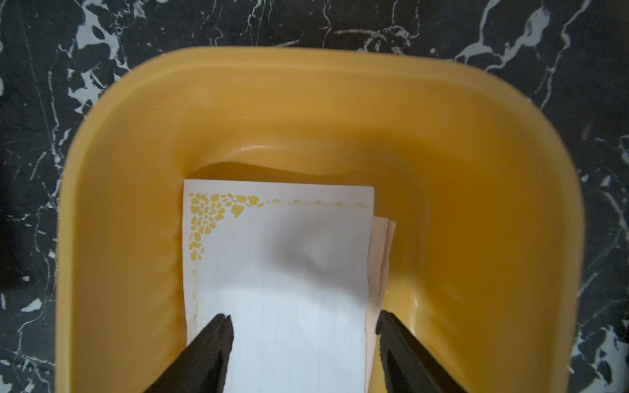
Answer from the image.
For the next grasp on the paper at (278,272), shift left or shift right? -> left
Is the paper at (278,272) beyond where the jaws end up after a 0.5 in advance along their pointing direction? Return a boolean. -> true
